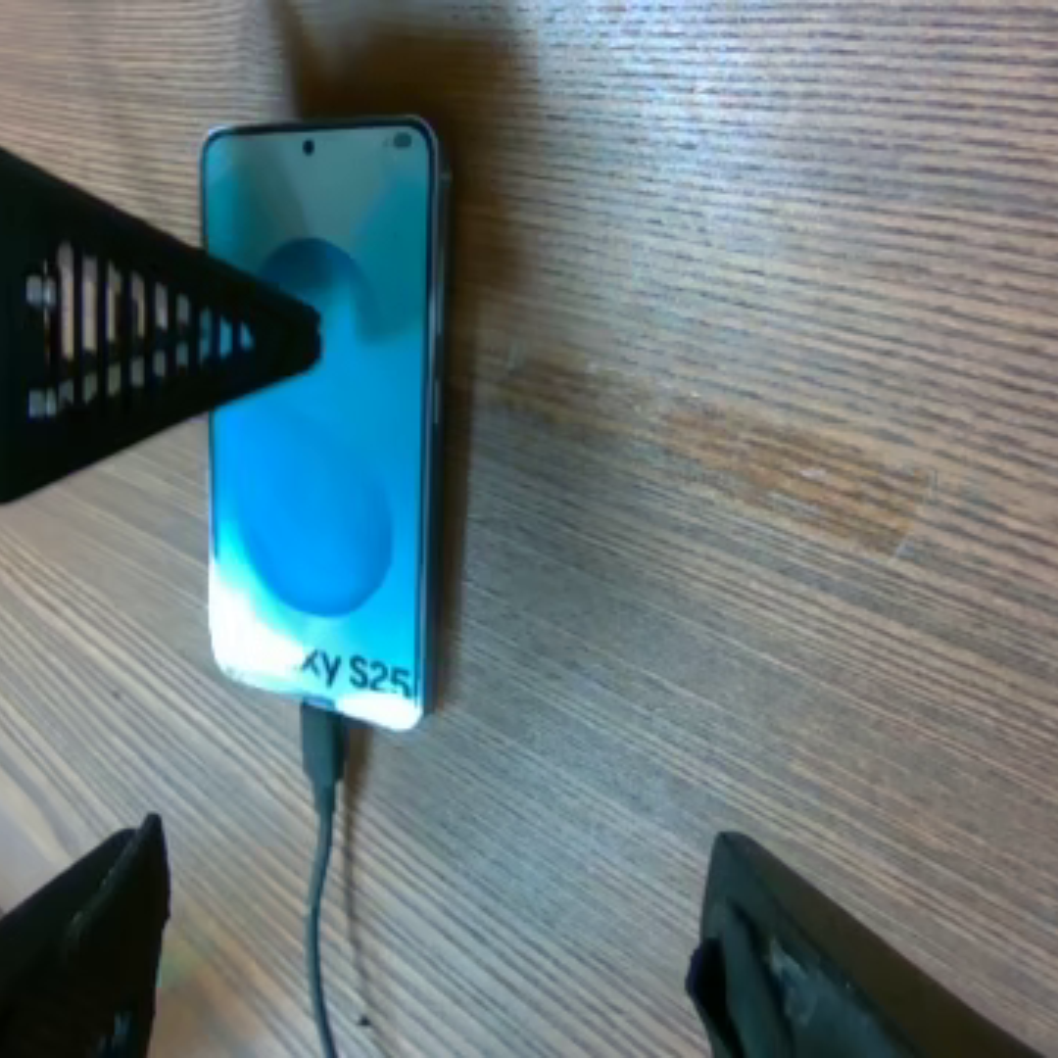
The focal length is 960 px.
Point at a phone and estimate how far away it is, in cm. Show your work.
Position in the image: (321, 192)
Opposite edges: (323, 124), (323, 703)
Size in pixels = 703 − 124 = 579 px
Actual size ≈ 14.3 cm
Distance from the camera = focal length × actual size / size in pixels = 960 × 14.3 / 579 = 23.7 cm
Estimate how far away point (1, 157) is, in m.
0.164
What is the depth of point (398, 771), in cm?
25.9
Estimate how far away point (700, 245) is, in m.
0.178
